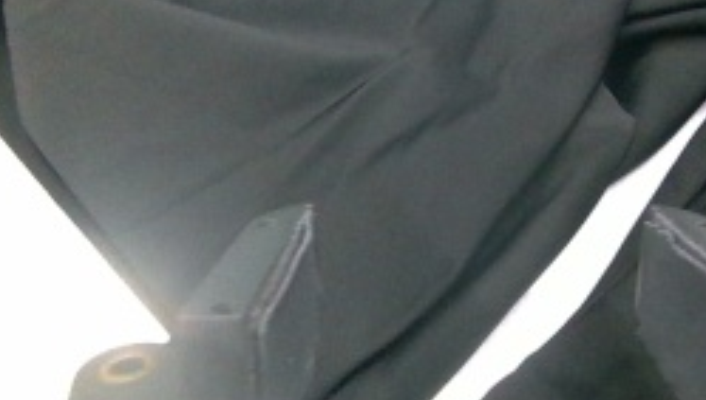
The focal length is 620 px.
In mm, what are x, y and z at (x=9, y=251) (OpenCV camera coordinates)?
(-86, 13, 166)

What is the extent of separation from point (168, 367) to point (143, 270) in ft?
0.289

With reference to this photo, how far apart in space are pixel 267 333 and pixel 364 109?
113 millimetres

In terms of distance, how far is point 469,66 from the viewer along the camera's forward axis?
17.5cm

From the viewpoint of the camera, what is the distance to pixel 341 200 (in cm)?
16.2

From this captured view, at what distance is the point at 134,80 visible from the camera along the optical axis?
0.189 metres

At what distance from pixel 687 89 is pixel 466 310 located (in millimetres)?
87

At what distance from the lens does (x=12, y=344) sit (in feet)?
0.496

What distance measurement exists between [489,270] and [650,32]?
8.7 centimetres

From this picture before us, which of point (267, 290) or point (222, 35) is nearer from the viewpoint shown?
point (267, 290)

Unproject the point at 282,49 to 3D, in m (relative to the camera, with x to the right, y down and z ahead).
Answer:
(-0.021, -0.045, 0.190)

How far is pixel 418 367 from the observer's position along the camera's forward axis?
118 mm

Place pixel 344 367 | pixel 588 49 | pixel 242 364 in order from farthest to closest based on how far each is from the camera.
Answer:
pixel 588 49 → pixel 344 367 → pixel 242 364

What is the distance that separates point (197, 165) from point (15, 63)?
6.9cm

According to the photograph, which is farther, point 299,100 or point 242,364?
point 299,100

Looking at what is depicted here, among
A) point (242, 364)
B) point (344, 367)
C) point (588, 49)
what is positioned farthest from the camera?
point (588, 49)

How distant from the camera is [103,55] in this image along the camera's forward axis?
194 millimetres

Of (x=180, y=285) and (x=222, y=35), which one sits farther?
(x=222, y=35)

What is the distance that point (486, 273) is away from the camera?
13.3cm

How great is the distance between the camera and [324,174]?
6.60 inches

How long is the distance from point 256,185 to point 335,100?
0.035 meters

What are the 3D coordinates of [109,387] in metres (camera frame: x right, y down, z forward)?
(-0.025, 0.019, 0.066)

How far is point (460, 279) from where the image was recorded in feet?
0.440
